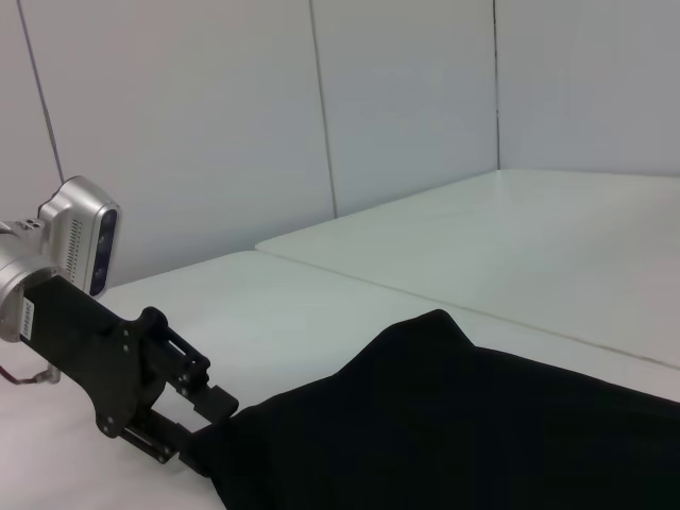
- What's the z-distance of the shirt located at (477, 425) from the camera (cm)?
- 42.9 cm
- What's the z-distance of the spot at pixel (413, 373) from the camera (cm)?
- 51.2 cm
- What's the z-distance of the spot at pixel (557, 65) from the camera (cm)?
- 112.5 cm
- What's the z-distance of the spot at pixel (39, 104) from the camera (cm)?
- 80.3 cm
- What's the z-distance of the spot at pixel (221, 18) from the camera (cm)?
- 90.1 cm
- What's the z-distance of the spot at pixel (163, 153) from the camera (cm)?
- 89.9 cm
